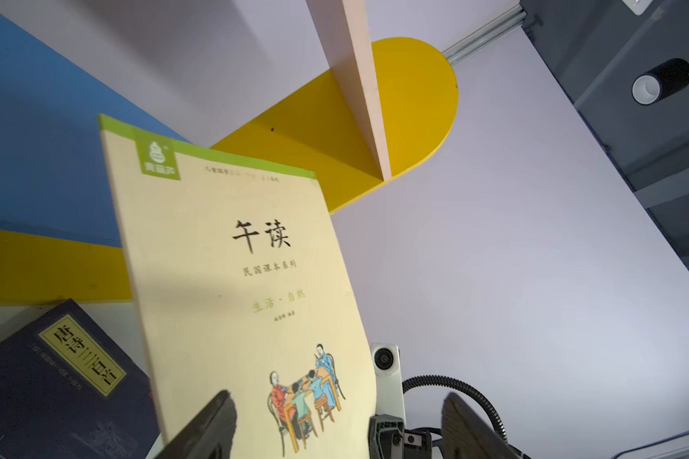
Q: What forward distance along the tool axis separates the fingertips from the navy book at (54, 410) (cm)?
A: 11.0 centimetres
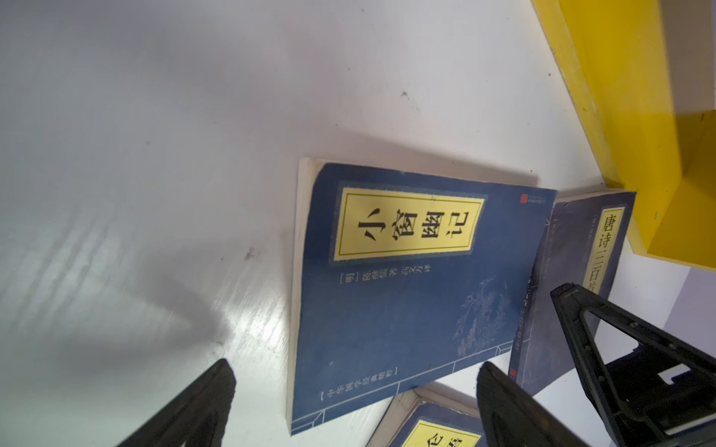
Q: What forward distance along the tool axis separates the fingertips from the navy book at (416, 249) (cm)?
A: 5.1 centimetres
